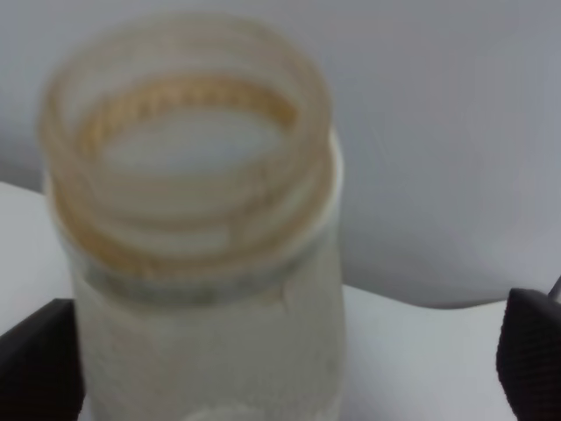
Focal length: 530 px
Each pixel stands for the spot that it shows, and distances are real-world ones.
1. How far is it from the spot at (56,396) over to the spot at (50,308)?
18 mm
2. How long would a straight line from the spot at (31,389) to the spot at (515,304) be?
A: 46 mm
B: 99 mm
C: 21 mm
B
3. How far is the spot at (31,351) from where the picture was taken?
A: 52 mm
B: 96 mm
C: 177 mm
B
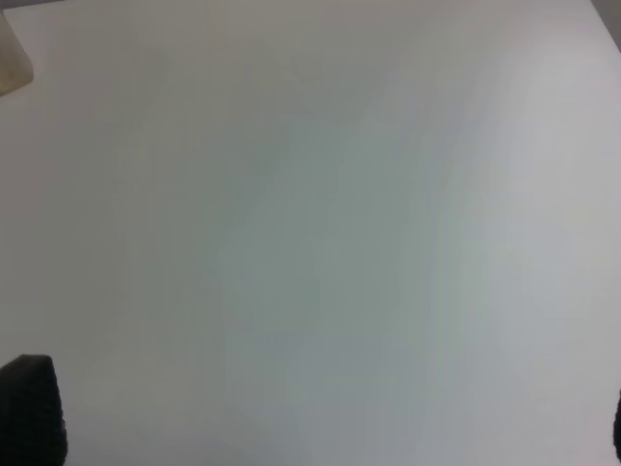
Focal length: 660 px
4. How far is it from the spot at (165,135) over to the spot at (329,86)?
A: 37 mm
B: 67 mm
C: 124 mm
C
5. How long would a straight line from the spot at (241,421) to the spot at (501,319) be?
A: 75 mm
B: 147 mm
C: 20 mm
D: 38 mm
B
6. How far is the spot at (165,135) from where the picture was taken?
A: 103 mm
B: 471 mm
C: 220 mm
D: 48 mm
B
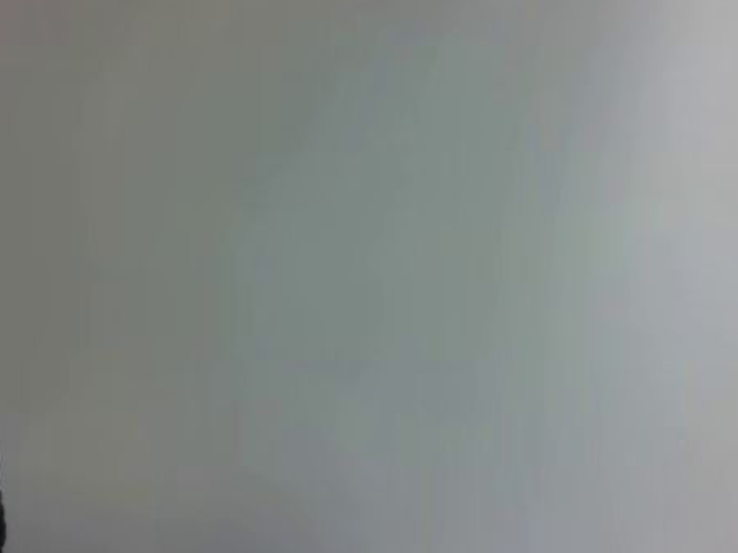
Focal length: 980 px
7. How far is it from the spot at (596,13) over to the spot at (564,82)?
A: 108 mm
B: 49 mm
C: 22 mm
B
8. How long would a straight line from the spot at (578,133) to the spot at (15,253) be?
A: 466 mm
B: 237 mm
B
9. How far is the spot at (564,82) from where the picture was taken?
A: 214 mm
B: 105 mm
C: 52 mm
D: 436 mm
D
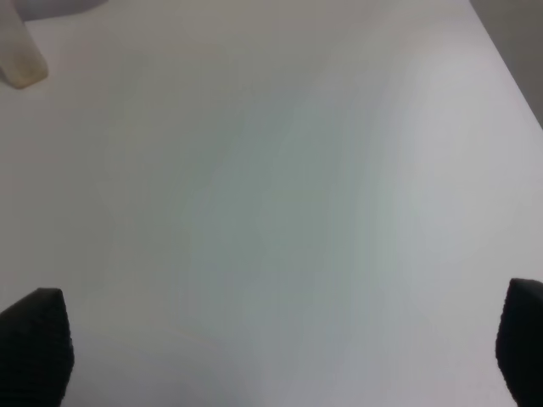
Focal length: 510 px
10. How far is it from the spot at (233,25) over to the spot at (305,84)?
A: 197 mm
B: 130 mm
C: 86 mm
B
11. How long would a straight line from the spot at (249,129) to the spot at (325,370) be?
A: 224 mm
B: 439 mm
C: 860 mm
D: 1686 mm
A
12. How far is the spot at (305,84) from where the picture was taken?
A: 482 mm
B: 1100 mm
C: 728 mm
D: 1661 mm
A
